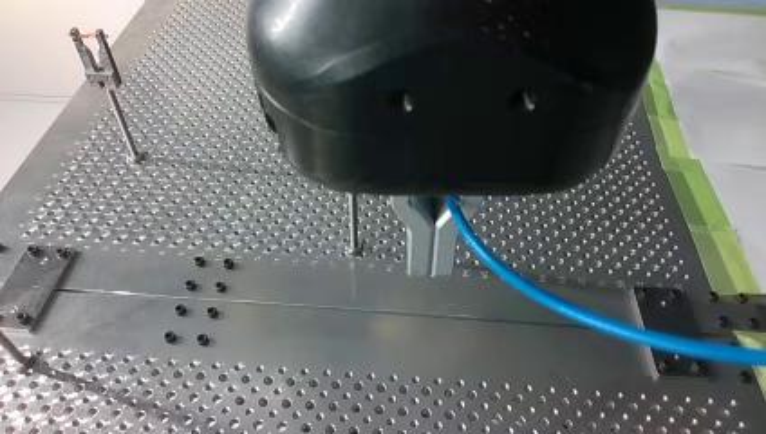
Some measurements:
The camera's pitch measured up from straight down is 43 degrees.
